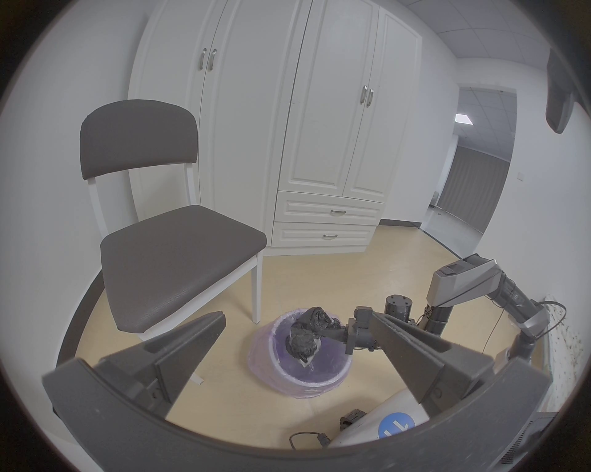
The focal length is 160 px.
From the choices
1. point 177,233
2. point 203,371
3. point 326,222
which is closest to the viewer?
point 177,233

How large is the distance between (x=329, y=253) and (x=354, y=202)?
1.357ft

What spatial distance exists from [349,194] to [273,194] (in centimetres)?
47.0

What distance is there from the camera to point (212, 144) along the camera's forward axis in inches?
24.23

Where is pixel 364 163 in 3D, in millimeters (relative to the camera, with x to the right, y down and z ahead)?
(416, -438, 857)

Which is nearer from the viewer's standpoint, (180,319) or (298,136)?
(180,319)

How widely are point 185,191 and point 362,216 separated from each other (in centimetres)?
108.9

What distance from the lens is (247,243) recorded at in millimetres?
383

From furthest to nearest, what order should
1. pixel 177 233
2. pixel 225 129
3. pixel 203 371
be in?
pixel 225 129 → pixel 203 371 → pixel 177 233

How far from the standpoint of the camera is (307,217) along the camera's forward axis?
95.4 centimetres

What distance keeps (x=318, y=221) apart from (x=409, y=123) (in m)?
0.92

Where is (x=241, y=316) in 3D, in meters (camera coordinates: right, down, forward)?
(-0.238, 0.355, 0.643)

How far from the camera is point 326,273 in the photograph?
1.00 m

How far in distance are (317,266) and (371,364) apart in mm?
656

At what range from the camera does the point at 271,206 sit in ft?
2.82

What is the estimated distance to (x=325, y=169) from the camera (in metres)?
0.82

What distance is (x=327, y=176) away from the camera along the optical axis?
2.792ft

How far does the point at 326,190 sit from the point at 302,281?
545 millimetres

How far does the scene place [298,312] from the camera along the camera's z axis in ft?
1.51

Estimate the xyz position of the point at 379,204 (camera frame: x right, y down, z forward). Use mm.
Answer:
(601, -233, 1045)

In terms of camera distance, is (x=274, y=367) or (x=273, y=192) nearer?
(x=274, y=367)

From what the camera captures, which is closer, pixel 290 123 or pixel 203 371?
pixel 203 371

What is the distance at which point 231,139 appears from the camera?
2.057 feet
